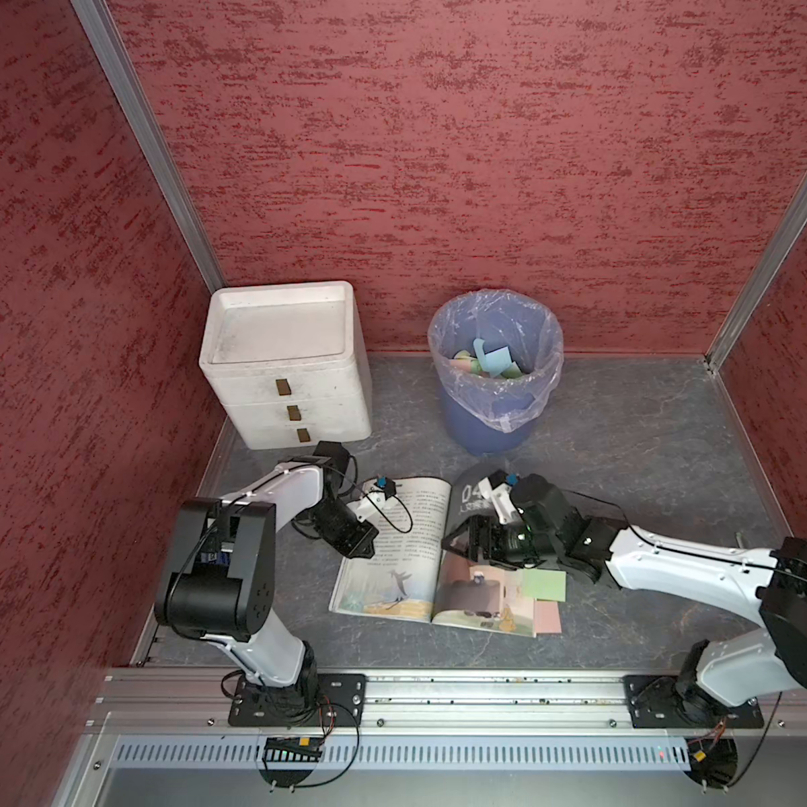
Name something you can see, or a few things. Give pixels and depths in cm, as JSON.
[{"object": "white three-drawer cabinet", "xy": [290, 362], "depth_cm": 87.6}, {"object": "clear plastic bin liner", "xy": [520, 327], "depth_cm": 99.2}]
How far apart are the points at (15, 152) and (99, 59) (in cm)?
25.1
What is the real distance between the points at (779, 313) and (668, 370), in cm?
26.2
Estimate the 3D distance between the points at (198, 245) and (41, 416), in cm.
48.7
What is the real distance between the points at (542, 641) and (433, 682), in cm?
19.0
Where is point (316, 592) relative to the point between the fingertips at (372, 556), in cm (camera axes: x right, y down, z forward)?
-9.3, 5.4, -3.4
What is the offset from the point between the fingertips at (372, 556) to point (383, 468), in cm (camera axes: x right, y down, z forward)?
0.0, -14.4, 13.2
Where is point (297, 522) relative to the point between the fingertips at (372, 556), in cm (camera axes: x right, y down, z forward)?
-8.8, -10.0, -14.8
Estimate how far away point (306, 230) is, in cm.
100.3
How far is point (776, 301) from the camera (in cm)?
104.7
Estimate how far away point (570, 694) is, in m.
0.768
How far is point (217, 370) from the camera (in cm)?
87.0
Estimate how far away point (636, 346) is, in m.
1.261
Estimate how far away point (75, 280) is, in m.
0.705
